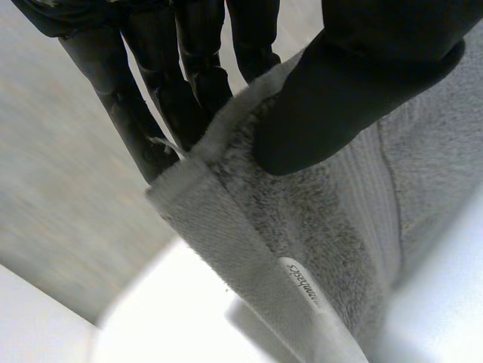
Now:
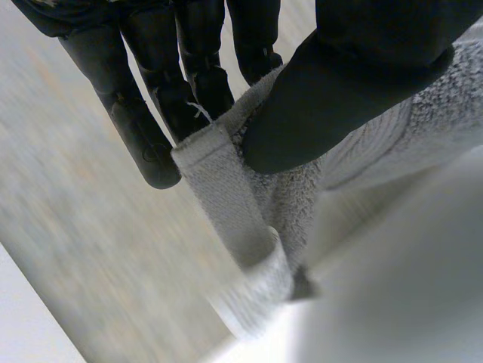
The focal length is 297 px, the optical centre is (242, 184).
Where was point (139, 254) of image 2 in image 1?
[69, 202]
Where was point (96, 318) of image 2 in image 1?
[42, 258]
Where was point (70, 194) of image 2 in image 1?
out of view
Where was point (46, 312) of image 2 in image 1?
out of view
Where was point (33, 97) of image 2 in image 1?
out of view
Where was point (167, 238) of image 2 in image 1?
[91, 185]
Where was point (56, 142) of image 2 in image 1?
out of view
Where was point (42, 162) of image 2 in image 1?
out of view
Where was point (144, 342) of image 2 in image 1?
[89, 268]
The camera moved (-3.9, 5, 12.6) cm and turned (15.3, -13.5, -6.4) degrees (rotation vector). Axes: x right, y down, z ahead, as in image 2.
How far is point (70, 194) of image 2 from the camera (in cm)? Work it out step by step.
Same point in image 1: out of view, so can't triangulate
Estimated depth ≈ 52.6 cm
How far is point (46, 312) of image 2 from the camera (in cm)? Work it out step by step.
Same point in image 1: out of view, so can't triangulate
Estimated depth ≈ 48.8 cm
